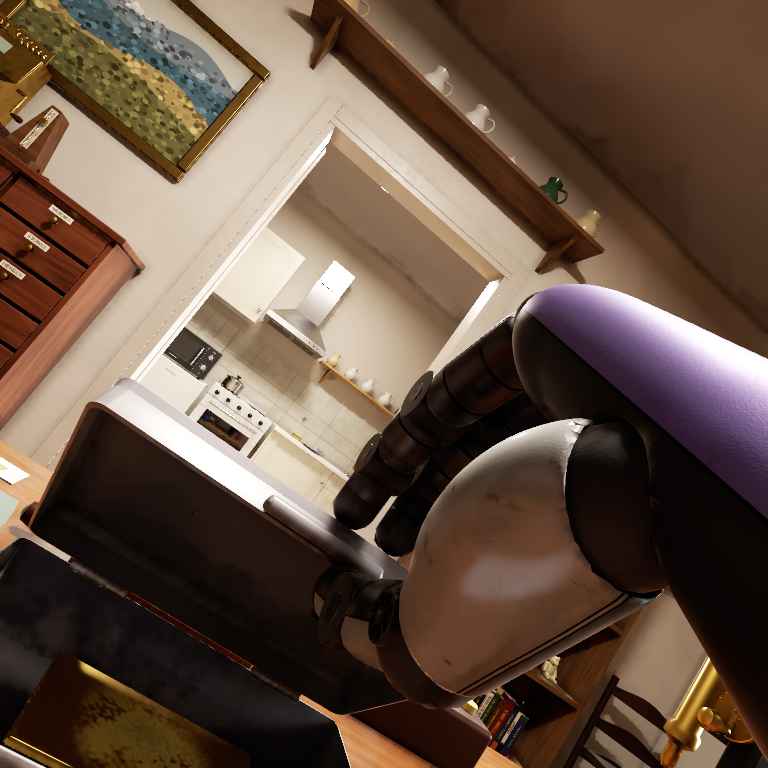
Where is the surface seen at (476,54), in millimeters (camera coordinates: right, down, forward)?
(401, -1427, 2407)

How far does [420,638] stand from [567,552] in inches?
2.23

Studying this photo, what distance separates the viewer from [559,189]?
93.71 inches

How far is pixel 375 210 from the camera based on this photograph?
4.520 m

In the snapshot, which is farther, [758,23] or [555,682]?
[555,682]

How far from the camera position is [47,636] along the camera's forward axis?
34.5cm

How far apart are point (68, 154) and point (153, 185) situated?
0.295 meters

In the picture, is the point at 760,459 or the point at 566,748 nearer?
the point at 760,459

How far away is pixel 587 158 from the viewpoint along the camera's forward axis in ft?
8.391

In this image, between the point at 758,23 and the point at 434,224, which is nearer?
the point at 758,23

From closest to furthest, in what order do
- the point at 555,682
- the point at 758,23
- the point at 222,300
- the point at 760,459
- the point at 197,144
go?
the point at 760,459, the point at 758,23, the point at 197,144, the point at 555,682, the point at 222,300

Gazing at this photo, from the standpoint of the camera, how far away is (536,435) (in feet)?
0.448

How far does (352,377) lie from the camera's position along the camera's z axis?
5122mm

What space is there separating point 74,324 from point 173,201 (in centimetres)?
59.3

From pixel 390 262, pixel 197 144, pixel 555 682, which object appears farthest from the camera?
pixel 390 262

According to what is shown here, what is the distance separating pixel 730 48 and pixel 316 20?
147.9 centimetres

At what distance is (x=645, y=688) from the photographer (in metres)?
2.660

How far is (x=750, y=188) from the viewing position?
7.176ft

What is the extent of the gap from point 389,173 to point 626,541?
235.6 cm

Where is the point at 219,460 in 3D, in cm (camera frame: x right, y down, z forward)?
(-7.8, 3.6, 26.3)

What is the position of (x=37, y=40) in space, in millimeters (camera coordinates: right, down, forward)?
(-1216, -1205, 1950)

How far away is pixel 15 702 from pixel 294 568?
157 millimetres

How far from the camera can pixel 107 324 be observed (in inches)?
79.71
